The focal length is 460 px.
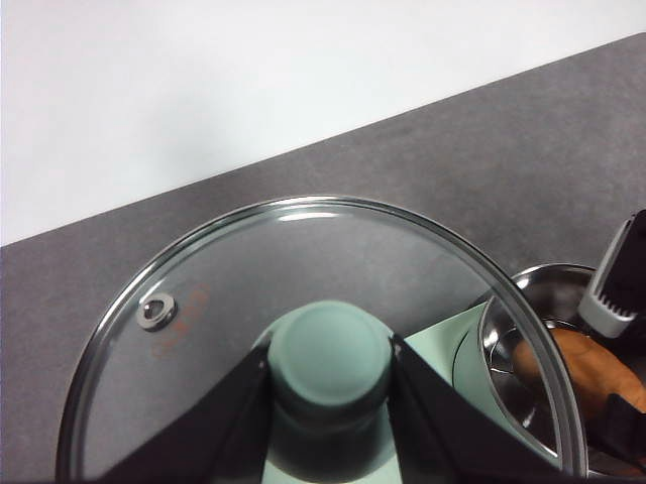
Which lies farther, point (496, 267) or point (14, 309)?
point (14, 309)

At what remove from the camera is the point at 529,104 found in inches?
27.11

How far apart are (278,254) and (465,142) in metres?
0.53

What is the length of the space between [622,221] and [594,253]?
69 mm

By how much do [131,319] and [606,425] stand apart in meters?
0.30

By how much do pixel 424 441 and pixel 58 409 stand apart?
462 mm

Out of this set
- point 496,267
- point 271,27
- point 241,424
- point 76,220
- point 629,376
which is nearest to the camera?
point 241,424

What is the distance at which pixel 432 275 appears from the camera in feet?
1.54

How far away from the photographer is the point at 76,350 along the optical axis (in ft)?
1.54

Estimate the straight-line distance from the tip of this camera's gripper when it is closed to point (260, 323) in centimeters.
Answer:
4.8

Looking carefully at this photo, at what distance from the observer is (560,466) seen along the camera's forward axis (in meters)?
0.14

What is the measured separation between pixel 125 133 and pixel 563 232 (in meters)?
0.52

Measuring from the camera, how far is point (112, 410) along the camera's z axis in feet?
0.48

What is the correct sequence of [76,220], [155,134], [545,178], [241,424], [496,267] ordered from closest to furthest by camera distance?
1. [241,424]
2. [496,267]
3. [155,134]
4. [76,220]
5. [545,178]

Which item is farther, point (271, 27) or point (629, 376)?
point (271, 27)

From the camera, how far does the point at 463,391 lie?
376mm

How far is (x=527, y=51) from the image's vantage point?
70.4 centimetres

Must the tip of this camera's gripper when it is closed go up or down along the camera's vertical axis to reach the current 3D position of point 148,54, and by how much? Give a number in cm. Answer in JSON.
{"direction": "up", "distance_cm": 21.0}

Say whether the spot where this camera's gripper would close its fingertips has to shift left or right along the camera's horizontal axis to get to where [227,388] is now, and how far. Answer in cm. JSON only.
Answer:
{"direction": "left", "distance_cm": 2.2}

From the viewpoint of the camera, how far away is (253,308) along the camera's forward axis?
16.7cm

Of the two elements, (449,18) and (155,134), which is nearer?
(155,134)

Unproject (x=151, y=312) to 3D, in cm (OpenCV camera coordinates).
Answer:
(-6.1, 2.4, 15.8)

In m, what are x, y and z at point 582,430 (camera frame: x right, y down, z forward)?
(0.077, 0.057, 0.140)

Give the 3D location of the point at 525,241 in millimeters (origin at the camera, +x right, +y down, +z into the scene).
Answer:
(234, -1, 553)

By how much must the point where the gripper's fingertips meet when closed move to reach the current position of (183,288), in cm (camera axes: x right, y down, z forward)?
(-5.3, -1.3, 4.0)

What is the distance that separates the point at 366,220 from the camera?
18.4 centimetres

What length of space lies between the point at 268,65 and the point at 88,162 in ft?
0.74
